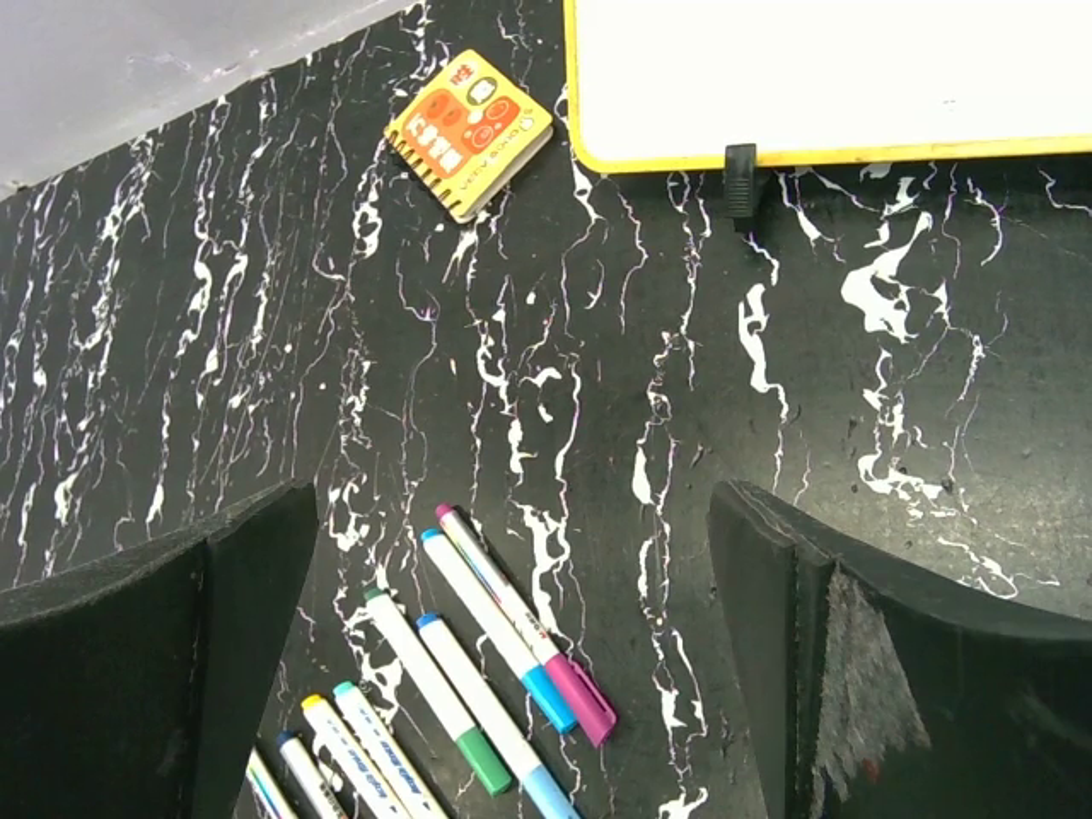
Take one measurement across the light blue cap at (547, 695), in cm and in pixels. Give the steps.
Actual size ≈ 3.1 cm
Edge pixels: (529, 671), (572, 728)
Apparent size = √((572 - 529)² + (728 - 671)²) = 71 px
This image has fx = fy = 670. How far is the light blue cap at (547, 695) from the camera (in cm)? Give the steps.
Distance from the camera = focal length · actual size / apparent size = 670 · 3.1 / 71 = 29.3 cm
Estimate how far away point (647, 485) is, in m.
0.314
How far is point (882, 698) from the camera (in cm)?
7.7
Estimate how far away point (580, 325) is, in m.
0.352
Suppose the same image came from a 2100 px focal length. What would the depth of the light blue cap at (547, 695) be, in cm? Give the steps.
Distance from the camera = focal length · actual size / apparent size = 2100 · 3.1 / 71 = 91.7 cm
